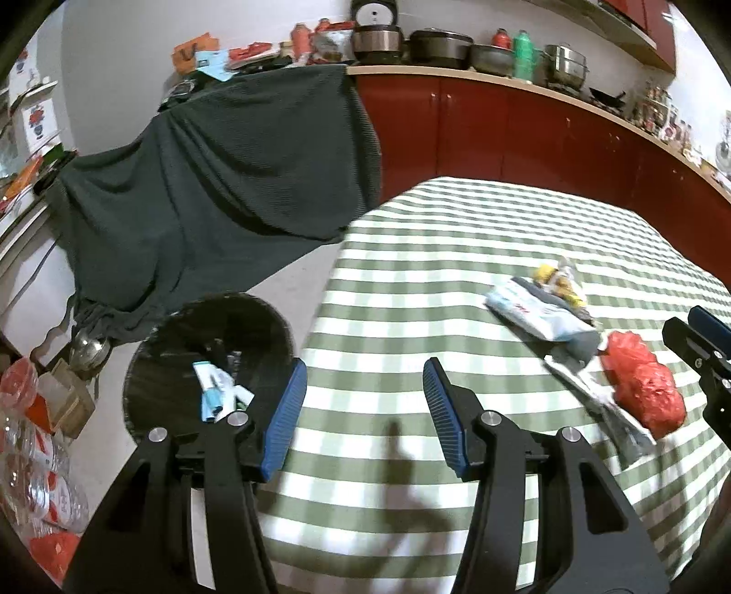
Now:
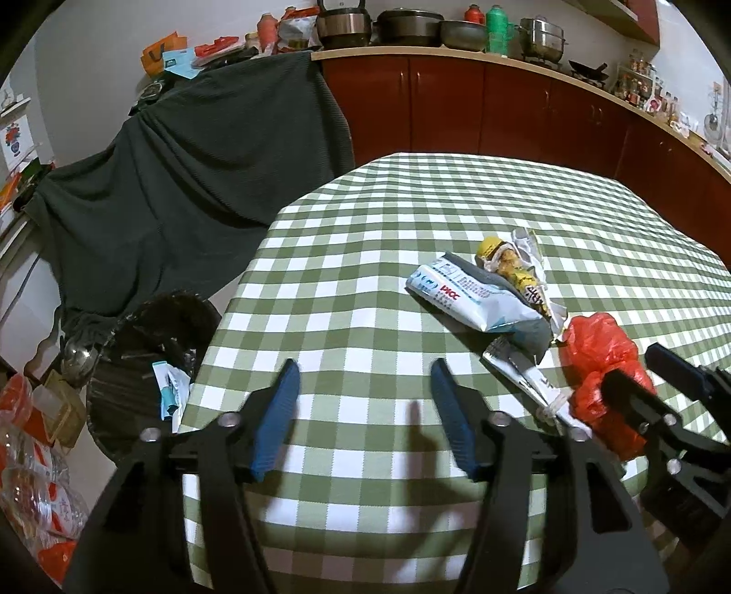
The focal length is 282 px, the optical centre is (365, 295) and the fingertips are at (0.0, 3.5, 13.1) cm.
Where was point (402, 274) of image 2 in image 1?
[479, 291]
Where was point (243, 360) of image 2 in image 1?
[348, 362]
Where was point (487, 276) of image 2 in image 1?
[548, 297]
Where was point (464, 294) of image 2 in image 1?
[532, 310]
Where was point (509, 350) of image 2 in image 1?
[565, 356]
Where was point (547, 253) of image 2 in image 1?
[584, 279]
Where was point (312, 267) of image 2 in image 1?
[398, 280]
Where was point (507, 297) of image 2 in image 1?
[566, 314]
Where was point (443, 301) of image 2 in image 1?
[516, 315]
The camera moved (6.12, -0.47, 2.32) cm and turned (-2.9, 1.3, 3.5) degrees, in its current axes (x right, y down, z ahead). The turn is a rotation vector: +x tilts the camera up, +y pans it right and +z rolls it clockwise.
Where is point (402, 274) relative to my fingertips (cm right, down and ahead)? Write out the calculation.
In image 1: (479, 291)
Lens distortion: too large to triangulate
Depth by eye ≈ 19.5 cm
Right of the camera = (x − centre x) × depth ÷ focal length = (402 − 365) × 19.5 ÷ 282 = 2.6 cm
Down from the camera = (y − centre y) × depth ÷ focal length = (274 − 295) × 19.5 ÷ 282 = -1.5 cm
Offset = (right, down, depth) − fingertips = (2.6, -1.5, 19.5) − (0.0, 3.5, 13.1) = (2.6, -5.0, 6.4) cm
Would closing now pinch that exact spot? no
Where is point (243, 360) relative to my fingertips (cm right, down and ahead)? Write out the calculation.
In image 1: (348, 362)
Lens distortion: too large to triangulate
Depth by eye ≈ 16.0 cm
Right of the camera ≈ -7.6 cm
Down from the camera ≈ 4.1 cm
Offset = (right, down, depth) − fingertips = (-7.6, 4.1, 16.0) − (0.0, 3.5, 13.1) = (-7.6, 0.6, 2.9) cm
Would closing now pinch that exact spot? no
